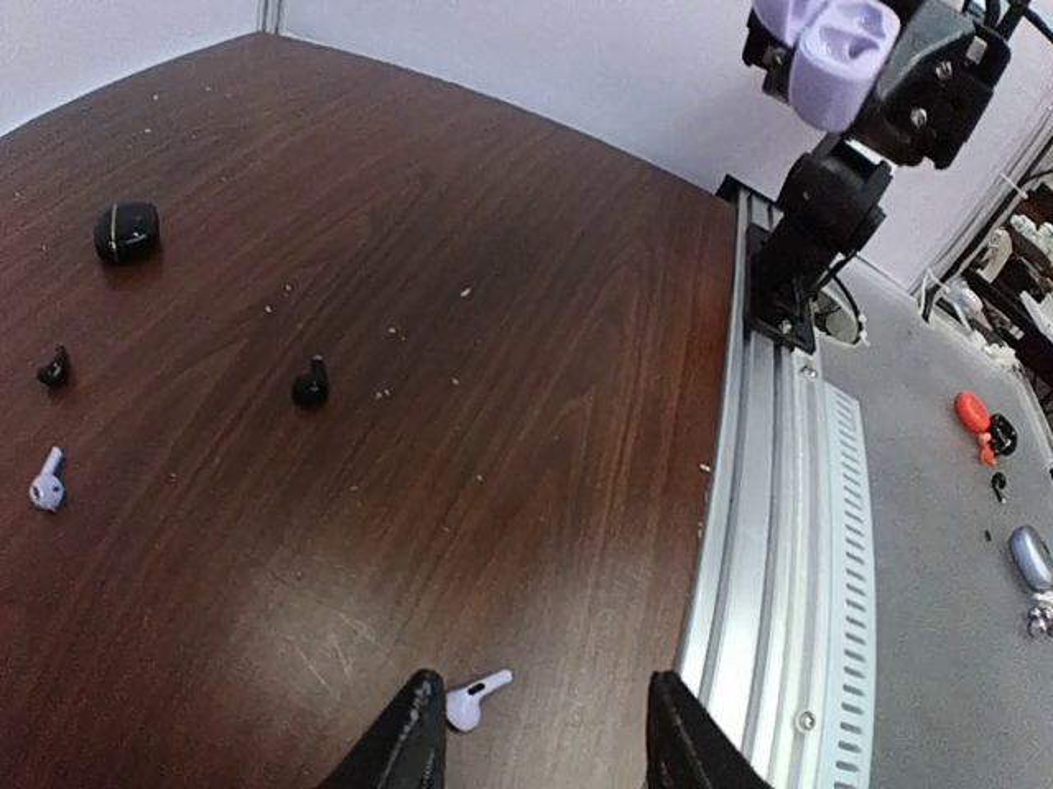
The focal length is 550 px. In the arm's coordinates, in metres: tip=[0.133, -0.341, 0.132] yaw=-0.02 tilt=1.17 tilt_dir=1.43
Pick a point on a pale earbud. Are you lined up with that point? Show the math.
Pale earbud: pixel (466, 699)
Where the gripper would land if lowered straight down: (454, 757)
Offset right in the image: about 0.002 m
Offset up in the image: about 0.023 m
Image right, in the arm's axes = (cos(yaw), sin(yaw)) = (cos(-0.02), sin(-0.02)) = (1.000, -0.020)
Image up, in the arm's axes = (-sin(yaw), cos(yaw)) = (0.020, 1.000)
Move = offset right * image right + offset up * image up = 0.002 * (1.000, -0.020) + 0.023 * (0.020, 1.000) = (0.002, 0.023) m
Goal = tip + move = (0.133, -0.341) + (0.002, 0.023) = (0.135, -0.318) m
Length of the move = sqrt(0.002^2 + 0.023^2) = 0.023 m
Lined up (within 0.02 m)? 0.023 >= 0.02, so no
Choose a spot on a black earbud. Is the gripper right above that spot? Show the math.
Black earbud: pixel (313, 385)
Where the gripper would land if lowered straight down: (454, 757)
Offset right in the image: about -0.089 m
Offset up in the image: about 0.157 m
Image right, in the arm's axes = (cos(yaw), sin(yaw)) = (cos(-0.02), sin(-0.02)) = (1.000, -0.020)
Image up, in the arm's axes = (-sin(yaw), cos(yaw)) = (0.020, 1.000)
Move = offset right * image right + offset up * image up = -0.089 * (1.000, -0.020) + 0.157 * (0.020, 1.000) = (-0.086, 0.159) m
Goal = tip + move = (0.133, -0.341) + (-0.086, 0.159) = (0.047, -0.182) m
Length of the move = sqrt((-0.086)^2 + 0.159^2) = 0.181 m
Lined up (within 0.02 m)? 0.181 >= 0.02, so no
